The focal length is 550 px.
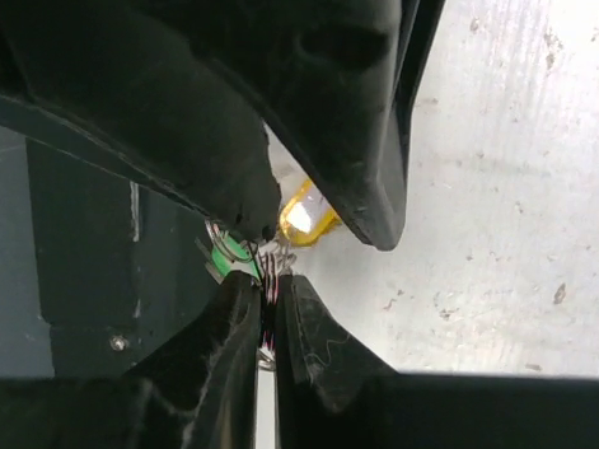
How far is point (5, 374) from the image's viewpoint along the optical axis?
0.376 metres

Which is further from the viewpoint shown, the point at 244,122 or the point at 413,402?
the point at 244,122

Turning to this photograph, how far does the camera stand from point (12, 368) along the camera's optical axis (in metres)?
0.372

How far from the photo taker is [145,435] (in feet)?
0.141

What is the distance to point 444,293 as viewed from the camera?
283mm

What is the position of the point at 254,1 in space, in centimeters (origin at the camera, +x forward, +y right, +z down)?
(4.5, -0.4, -1.8)

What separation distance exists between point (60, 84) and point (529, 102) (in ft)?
0.730

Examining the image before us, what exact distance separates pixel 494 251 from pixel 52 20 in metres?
0.243

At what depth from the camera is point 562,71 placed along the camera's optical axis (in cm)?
23.6

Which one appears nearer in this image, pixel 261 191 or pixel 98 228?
pixel 261 191

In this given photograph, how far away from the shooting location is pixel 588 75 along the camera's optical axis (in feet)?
0.770

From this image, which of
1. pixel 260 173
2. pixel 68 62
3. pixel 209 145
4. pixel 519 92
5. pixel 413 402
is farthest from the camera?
pixel 519 92

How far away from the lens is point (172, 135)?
0.088 meters

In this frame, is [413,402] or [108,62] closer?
[413,402]

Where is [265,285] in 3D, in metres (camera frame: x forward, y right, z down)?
(0.130, -0.008, 0.014)

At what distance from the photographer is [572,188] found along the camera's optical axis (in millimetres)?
252

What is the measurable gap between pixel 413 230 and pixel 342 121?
21.6 centimetres

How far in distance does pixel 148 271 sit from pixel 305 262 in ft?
0.312

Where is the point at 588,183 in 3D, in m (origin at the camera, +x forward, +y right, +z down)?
(0.250, 0.128, -0.018)

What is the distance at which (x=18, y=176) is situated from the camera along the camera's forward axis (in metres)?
0.318

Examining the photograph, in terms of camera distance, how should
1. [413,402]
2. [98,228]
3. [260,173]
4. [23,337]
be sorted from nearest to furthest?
1. [413,402]
2. [260,173]
3. [98,228]
4. [23,337]

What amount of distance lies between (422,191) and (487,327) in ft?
0.258

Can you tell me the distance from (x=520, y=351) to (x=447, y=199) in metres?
0.089
